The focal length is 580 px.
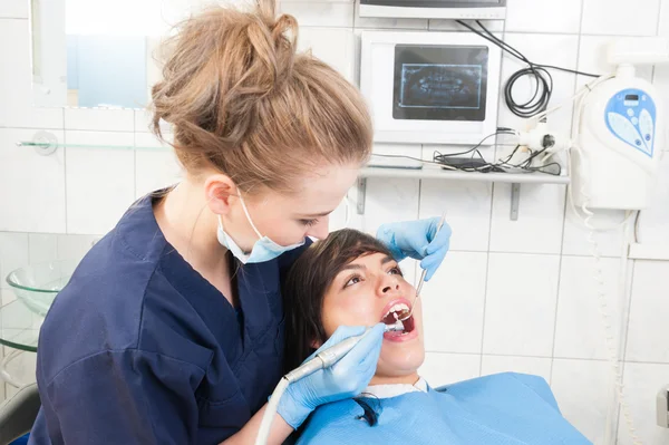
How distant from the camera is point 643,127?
82.4 inches

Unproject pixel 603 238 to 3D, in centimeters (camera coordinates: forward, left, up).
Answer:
(229, -106, -6)

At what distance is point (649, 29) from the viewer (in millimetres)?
2189

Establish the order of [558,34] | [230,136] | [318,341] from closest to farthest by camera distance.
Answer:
1. [230,136]
2. [318,341]
3. [558,34]

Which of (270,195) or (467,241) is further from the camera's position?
(467,241)

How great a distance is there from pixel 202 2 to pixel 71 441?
83 centimetres

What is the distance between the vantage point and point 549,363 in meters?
2.37

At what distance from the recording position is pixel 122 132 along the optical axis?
2299 mm

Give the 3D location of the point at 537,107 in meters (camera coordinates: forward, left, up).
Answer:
(2.22, -0.77, 0.44)

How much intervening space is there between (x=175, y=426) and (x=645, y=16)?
2.16 m

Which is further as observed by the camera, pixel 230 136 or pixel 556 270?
pixel 556 270

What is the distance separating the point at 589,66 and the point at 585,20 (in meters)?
0.17

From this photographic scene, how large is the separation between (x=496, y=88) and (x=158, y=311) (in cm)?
162

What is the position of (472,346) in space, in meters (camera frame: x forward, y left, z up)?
(2.38, -0.56, -0.51)

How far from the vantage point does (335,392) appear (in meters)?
1.17

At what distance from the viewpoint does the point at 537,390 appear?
153cm

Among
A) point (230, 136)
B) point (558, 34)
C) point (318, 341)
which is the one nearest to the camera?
point (230, 136)

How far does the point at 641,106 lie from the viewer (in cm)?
208

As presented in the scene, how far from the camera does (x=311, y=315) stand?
149 cm

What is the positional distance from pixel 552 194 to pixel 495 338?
62cm

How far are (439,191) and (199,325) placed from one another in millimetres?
1413

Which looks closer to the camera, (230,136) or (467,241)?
(230,136)

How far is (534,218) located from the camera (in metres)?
2.30
